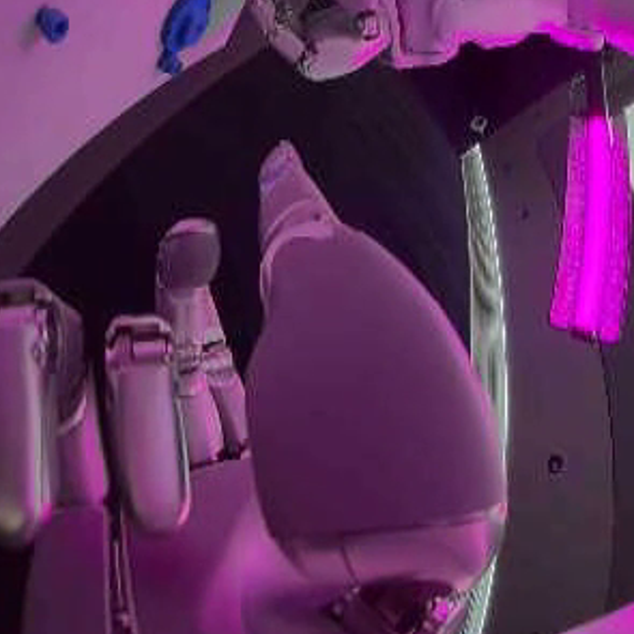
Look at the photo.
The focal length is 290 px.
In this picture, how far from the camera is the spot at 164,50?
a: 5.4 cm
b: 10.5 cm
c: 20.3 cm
c
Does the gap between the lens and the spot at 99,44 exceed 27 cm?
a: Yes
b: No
b
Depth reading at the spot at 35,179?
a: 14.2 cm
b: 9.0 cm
a
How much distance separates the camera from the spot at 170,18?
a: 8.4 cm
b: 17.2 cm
b
